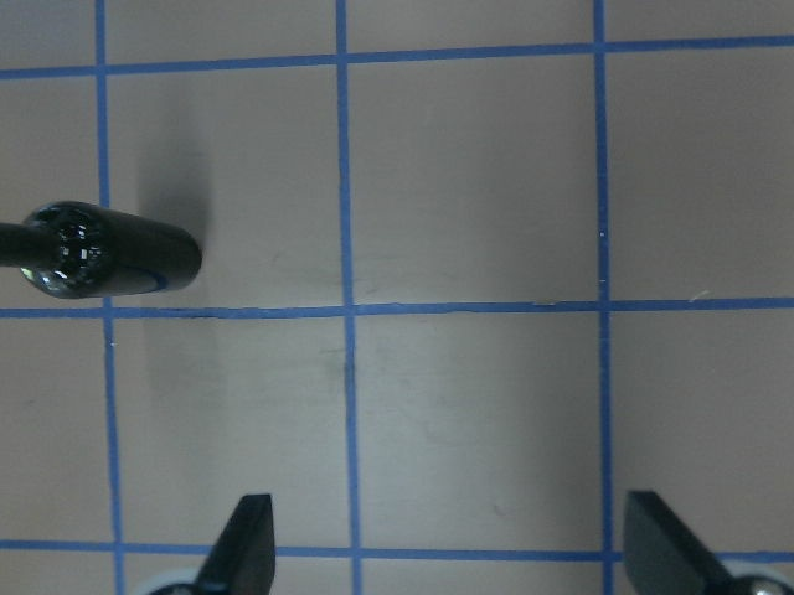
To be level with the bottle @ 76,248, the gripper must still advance 24.7 centimetres.
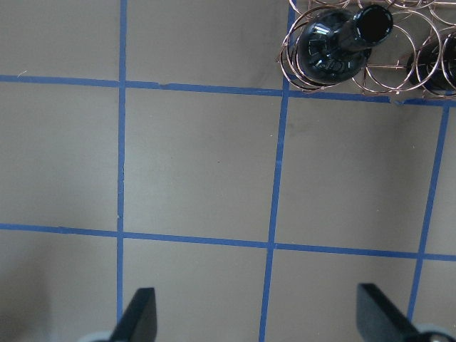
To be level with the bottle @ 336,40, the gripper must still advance 13.4 centimetres.
